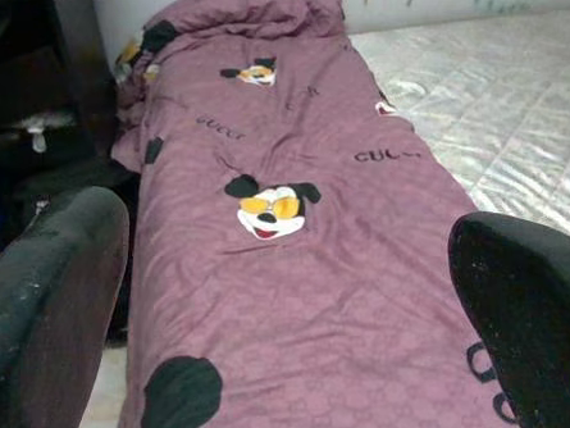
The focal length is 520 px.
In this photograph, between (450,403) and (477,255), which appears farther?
(450,403)

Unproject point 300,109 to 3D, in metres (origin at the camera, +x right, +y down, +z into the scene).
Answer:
(0.027, -0.187, 0.927)

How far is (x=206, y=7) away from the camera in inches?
46.87

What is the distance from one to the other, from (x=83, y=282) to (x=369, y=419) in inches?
16.61

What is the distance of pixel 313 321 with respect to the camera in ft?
1.794

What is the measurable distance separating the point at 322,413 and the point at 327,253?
21.8 centimetres

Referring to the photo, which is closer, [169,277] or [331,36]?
[169,277]

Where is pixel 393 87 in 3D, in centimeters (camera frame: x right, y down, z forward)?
(21.9, -25.6, 105.6)

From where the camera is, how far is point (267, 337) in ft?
1.744

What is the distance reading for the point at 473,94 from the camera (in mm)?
1012

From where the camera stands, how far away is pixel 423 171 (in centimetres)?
76.3

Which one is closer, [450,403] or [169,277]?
[450,403]

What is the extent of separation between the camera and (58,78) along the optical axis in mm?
930

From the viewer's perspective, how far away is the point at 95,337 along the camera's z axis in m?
0.084

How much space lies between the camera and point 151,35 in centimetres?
119.2

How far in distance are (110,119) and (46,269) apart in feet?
3.969

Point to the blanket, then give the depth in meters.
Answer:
[295, 208], 0.711 meters

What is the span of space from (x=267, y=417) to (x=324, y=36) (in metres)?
0.966
